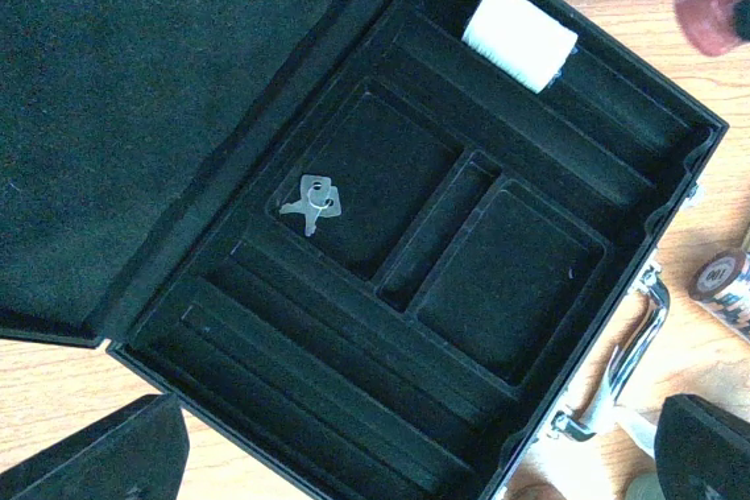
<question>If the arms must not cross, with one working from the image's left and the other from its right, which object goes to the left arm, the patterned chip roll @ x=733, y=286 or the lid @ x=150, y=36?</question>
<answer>The lid.</answer>
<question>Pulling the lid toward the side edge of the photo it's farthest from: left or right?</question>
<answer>Right.</answer>
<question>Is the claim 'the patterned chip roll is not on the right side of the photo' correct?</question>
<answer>No.</answer>
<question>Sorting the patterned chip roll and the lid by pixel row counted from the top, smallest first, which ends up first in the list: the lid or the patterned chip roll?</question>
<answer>The lid.</answer>
